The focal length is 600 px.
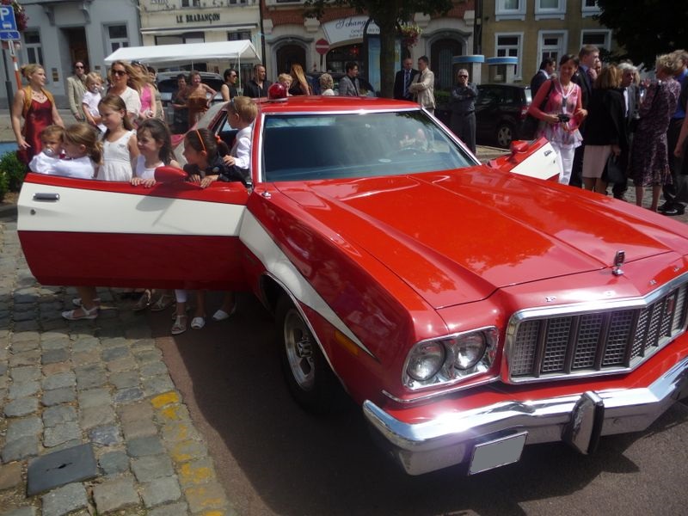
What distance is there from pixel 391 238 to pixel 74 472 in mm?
1873

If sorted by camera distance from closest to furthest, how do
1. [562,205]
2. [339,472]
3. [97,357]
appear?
[339,472] < [562,205] < [97,357]

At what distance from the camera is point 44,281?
4.03 meters

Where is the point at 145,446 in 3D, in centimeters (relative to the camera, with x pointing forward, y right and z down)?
(309, -101, 96)

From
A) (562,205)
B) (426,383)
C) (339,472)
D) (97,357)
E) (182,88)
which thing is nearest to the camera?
(426,383)

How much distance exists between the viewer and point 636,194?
7.14 metres

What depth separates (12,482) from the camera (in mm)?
2822

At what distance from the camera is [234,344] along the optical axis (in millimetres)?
4262

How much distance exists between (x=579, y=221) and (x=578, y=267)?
25.1 inches

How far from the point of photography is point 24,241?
3.89 metres

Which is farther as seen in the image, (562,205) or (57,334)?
(57,334)

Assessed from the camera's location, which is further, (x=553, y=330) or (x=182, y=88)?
(x=182, y=88)

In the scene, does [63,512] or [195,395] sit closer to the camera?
[63,512]

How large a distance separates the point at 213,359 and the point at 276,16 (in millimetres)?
28253

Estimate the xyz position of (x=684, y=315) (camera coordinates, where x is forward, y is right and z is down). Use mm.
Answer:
(2945, 1657, 279)

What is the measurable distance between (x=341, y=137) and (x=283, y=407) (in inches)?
73.1

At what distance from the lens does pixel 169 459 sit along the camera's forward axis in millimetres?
2992

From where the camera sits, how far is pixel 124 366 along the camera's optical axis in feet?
13.0

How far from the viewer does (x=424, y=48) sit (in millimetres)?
29203

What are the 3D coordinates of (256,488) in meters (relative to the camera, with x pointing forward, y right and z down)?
(2.78, -0.40, 1.06)

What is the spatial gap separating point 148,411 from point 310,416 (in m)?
0.93

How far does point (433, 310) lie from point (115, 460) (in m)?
1.79

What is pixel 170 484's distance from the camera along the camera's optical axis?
280 centimetres
